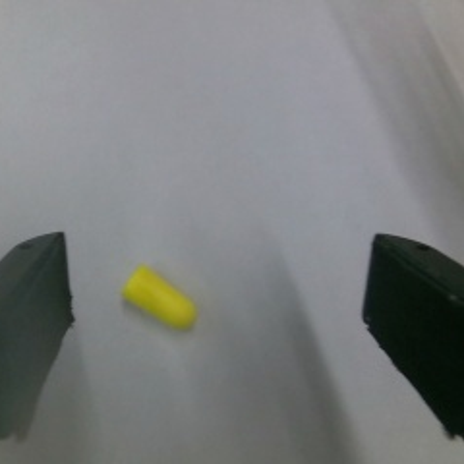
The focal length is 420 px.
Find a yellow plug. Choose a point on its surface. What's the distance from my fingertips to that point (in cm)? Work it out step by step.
Where the fingertips would meet: at (212, 255), depth ~ 11.2 cm
Yellow plug: at (157, 294), depth ~ 13.6 cm
Ahead = object depth - fingertip depth = 13.6 - 11.2 = 2.4 cm
Right of the fingertips ~ -1.6 cm
Down from the fingertips ~ 1.4 cm
Distance = sqrt(ahead**2 + right**2 + down**2) = sqrt(2.4**2 + (-1.6)**2 + 1.4**2) = 3.2 cm
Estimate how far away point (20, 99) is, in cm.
17.0
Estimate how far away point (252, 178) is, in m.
0.16
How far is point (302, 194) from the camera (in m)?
0.15
